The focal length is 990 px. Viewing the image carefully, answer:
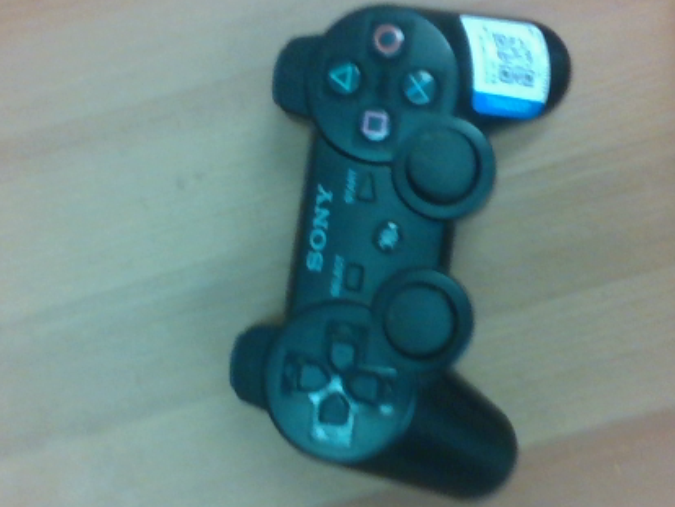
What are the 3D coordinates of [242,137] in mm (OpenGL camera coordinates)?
(-32, 39, -330)

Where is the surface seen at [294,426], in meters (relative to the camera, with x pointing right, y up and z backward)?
(-0.013, -0.051, -0.290)

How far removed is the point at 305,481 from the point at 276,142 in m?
0.11

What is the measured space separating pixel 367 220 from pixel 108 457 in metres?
0.12

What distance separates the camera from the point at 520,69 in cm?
30.4

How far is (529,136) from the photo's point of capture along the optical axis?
33.7 cm

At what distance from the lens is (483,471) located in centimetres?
30.7

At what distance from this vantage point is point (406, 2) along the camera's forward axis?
1.101 feet

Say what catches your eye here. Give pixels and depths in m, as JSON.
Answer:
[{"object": "gamepad", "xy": [395, 318], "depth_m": 0.287}]

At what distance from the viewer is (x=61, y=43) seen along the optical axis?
327 millimetres

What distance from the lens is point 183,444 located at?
0.33m

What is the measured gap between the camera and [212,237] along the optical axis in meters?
0.33

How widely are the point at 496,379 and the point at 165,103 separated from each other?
144 mm

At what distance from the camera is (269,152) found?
331 millimetres

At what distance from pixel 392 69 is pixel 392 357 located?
84 millimetres
